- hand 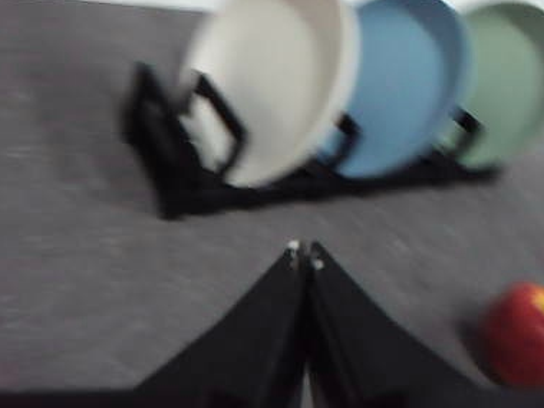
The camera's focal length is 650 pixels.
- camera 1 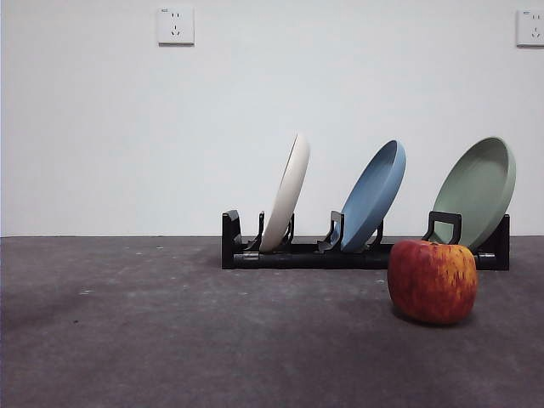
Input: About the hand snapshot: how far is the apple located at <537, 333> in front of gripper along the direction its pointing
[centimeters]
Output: 26.3cm
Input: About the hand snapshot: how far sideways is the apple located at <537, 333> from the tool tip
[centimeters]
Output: Right 16.2cm
